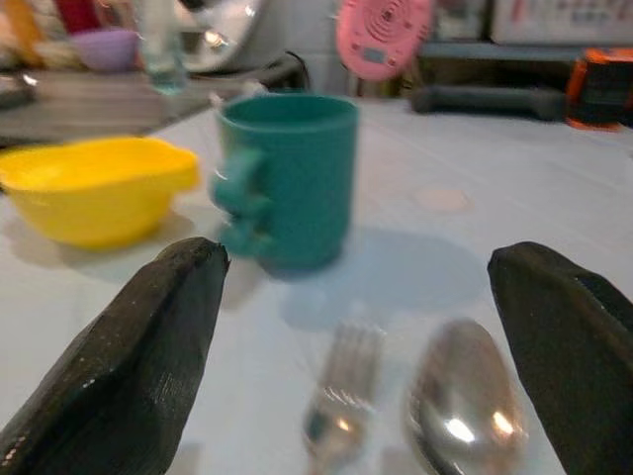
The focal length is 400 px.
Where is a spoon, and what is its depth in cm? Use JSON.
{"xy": [466, 401], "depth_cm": 14.7}
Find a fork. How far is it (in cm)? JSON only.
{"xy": [341, 405], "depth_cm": 16.1}
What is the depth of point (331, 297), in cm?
23.2
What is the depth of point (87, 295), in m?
0.24
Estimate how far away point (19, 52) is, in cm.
95.6
